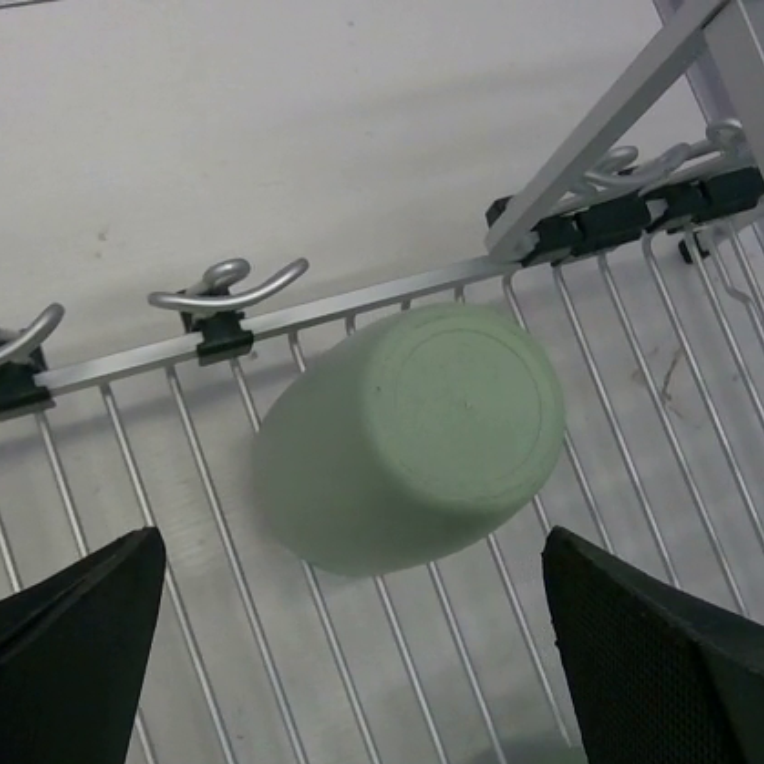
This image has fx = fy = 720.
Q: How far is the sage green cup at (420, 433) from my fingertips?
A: Approximately 31 millimetres.
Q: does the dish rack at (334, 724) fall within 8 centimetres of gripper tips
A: No.
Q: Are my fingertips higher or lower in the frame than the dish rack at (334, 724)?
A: Higher.
